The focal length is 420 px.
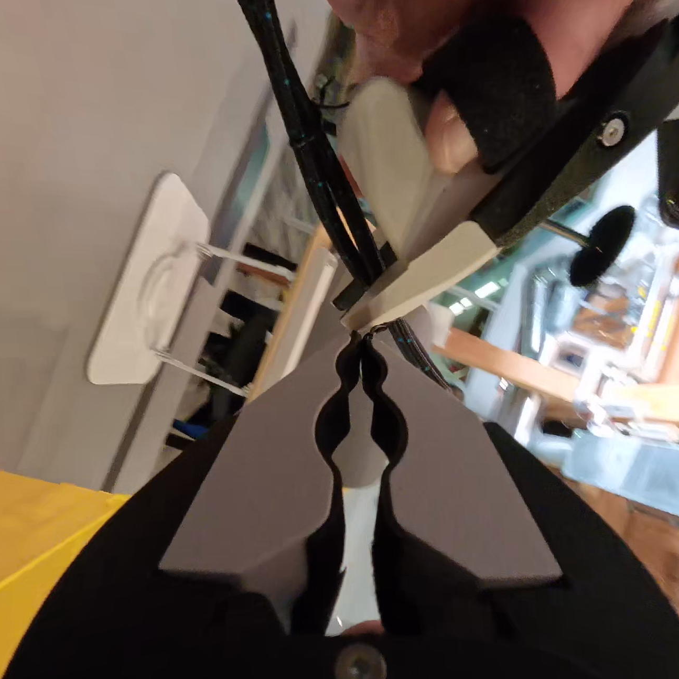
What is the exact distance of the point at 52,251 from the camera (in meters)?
0.322

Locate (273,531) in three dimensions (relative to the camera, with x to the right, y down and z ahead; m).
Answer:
(-0.011, 0.032, 0.068)

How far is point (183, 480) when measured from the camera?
7.8 centimetres

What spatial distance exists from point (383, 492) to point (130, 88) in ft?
1.268

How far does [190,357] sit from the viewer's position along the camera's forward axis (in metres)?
0.717

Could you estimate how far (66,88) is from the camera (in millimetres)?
291

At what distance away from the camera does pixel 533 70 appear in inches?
4.17

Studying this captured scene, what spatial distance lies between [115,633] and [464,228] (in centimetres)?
11.9

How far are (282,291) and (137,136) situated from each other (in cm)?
444.3

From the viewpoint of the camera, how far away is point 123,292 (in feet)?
1.412

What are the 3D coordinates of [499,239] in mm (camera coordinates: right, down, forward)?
(47, -28, 125)

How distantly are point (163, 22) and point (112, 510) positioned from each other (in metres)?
0.377

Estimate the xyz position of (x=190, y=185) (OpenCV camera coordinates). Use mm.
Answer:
(-167, -168, 507)

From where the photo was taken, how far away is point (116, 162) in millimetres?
363

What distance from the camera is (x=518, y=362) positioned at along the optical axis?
3.030m

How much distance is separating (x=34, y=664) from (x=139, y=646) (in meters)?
0.012

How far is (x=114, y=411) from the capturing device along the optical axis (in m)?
0.505
